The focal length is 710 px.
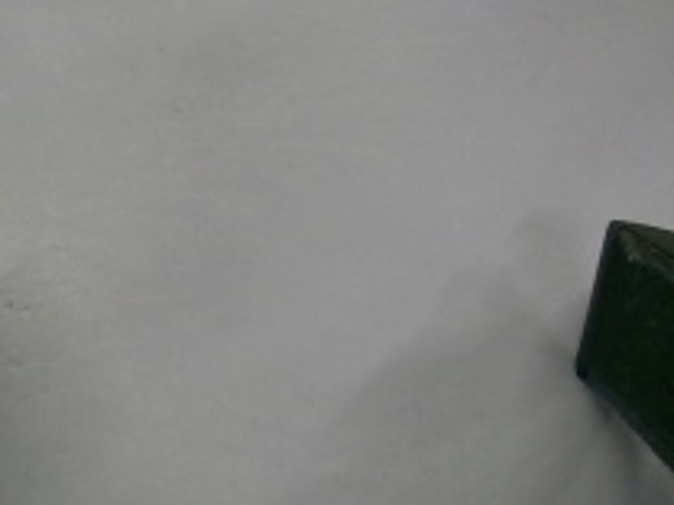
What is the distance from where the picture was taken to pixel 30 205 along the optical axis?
105mm

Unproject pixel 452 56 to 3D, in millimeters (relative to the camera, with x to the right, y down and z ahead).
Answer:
(20, -35, 132)

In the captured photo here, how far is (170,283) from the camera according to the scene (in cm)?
10.3

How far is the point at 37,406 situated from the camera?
9.2 centimetres

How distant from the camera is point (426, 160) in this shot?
0.12 m

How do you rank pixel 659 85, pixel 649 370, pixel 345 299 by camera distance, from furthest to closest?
pixel 659 85 → pixel 345 299 → pixel 649 370

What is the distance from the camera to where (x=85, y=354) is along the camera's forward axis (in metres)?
0.10

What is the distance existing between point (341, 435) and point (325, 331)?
0.01 meters

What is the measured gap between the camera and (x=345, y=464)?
0.10 metres

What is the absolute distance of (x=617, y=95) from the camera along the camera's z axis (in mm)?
134

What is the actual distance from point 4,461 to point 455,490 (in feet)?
0.20

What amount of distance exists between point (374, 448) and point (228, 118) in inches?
2.30

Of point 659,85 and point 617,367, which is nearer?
point 617,367

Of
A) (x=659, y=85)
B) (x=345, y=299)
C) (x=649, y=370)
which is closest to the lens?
(x=649, y=370)

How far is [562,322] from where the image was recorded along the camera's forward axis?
0.11 m

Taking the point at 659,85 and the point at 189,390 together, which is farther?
the point at 659,85

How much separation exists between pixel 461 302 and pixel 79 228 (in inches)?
2.35

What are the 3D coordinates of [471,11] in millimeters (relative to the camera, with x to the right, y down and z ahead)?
(24, -45, 138)

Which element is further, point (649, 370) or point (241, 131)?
point (241, 131)

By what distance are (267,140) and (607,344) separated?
5.9cm

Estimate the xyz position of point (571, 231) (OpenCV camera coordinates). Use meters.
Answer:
(0.037, -0.003, 0.120)

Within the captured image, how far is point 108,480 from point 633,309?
0.224ft

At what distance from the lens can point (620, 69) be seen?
13.7 centimetres
